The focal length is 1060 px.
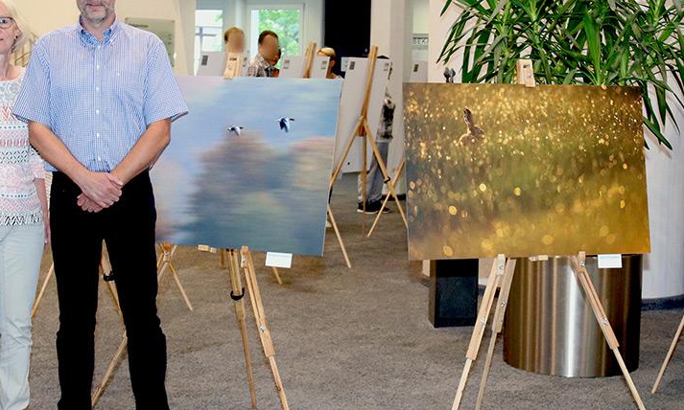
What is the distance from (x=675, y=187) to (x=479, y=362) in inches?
76.8

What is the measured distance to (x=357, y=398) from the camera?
14.5ft

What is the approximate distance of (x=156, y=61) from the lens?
339 cm

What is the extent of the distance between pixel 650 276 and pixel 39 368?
11.6ft

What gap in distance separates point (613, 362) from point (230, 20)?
1865 cm

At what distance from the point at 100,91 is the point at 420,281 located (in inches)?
160

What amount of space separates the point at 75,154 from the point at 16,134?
0.26 metres

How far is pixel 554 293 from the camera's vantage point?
4.76 metres

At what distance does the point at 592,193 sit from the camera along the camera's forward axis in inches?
152

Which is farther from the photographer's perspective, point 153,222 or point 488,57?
point 488,57

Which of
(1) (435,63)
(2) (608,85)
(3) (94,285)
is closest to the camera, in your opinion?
(3) (94,285)

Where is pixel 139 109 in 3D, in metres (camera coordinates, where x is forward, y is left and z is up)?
(3.37, 0.64, 0.30)

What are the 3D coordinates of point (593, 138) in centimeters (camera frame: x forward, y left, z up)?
(390, -92, 24)

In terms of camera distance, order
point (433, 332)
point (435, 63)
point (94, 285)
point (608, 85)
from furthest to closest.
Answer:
point (435, 63) → point (433, 332) → point (608, 85) → point (94, 285)

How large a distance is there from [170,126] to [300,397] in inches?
57.0

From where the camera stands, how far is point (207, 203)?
3.64 meters

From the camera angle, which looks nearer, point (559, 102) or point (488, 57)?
point (559, 102)

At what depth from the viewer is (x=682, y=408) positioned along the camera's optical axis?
4.33m

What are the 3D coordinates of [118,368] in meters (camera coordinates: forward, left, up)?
(4.75, 1.01, -0.74)

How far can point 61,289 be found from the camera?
11.2ft

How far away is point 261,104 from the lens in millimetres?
3641

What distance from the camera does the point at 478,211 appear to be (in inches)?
144

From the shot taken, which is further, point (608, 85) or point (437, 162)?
point (608, 85)
